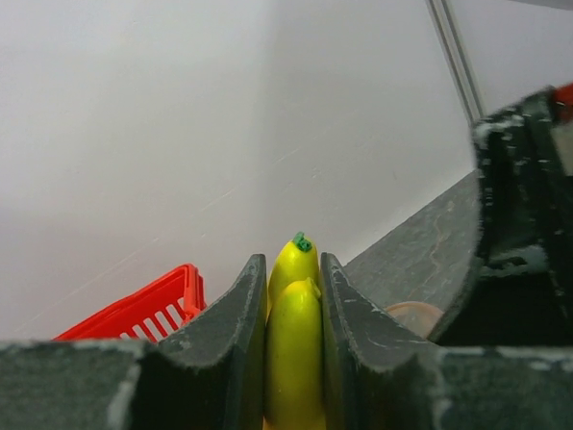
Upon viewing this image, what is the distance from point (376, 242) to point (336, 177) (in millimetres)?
152

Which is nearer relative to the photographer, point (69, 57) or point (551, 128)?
point (551, 128)

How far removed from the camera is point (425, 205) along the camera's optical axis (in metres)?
0.841

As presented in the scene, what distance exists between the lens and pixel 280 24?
27.30 inches

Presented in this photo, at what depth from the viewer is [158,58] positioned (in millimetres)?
646

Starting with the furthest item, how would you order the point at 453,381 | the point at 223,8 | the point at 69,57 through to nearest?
the point at 223,8
the point at 69,57
the point at 453,381

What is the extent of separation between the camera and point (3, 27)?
577 mm

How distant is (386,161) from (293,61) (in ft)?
0.857

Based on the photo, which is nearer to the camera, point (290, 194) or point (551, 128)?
point (551, 128)

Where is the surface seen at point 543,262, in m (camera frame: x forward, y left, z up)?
(0.101, -0.064, -0.012)

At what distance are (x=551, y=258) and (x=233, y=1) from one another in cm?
68.5

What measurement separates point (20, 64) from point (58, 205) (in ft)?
0.672

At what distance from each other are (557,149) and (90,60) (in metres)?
0.670

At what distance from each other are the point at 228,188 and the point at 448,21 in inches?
20.22

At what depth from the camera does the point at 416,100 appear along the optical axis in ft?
2.643

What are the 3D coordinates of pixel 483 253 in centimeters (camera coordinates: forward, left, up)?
(10.8, -5.2, -1.0)

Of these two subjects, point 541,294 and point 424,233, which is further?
point 424,233

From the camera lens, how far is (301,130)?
0.743 metres

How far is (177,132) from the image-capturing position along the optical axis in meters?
0.678

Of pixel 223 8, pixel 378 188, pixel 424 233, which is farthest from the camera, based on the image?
pixel 378 188

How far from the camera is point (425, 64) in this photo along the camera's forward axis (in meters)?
0.796

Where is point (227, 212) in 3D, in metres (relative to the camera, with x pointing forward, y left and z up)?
(0.730, 0.102, 0.005)

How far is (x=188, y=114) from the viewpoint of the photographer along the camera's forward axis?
0.678 meters
